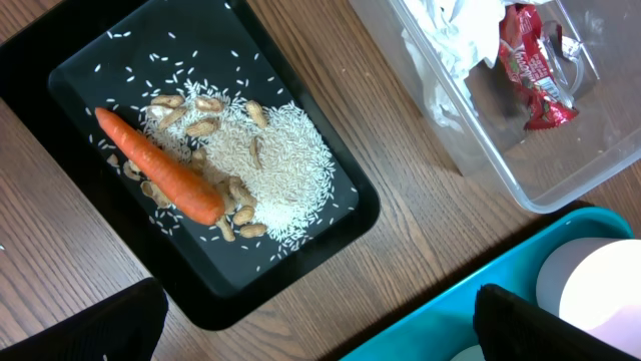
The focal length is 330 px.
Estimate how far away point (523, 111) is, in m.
0.306
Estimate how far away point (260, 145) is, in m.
0.287
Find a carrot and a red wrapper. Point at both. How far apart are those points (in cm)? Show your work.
Carrot: pixel (185, 189), depth ≈ 26.2 cm
Red wrapper: pixel (546, 98), depth ≈ 24.3 cm
Gap in the image plane ≈ 28.8 cm
Depth gap = 26.2 − 24.3 = 1.9 cm
Distance = √(gap in the image plane² + depth gap²) = √(28.8² + 1.9²) = 28.9 cm
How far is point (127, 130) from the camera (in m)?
0.267
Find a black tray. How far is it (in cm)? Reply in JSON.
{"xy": [214, 304], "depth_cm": 30.2}
